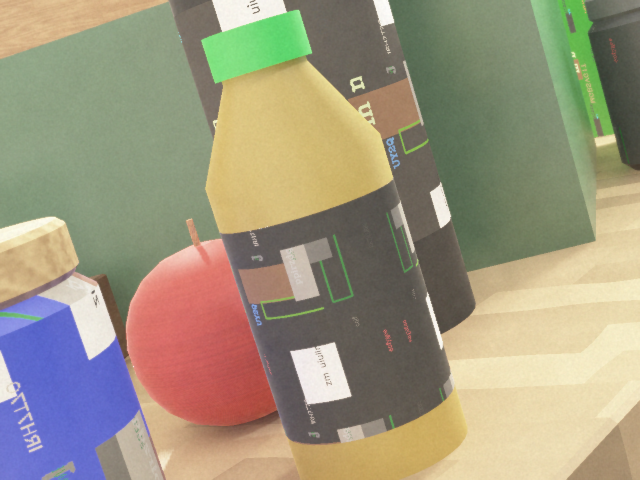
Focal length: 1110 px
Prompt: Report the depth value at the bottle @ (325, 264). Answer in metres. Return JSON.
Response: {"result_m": 0.309}

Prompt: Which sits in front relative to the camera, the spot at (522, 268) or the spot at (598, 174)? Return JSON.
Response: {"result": "spot at (522, 268)"}

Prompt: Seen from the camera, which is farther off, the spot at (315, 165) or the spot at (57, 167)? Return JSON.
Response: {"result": "spot at (57, 167)"}

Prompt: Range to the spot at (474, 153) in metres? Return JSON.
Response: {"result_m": 0.533}

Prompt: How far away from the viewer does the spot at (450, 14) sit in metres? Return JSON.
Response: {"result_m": 0.520}

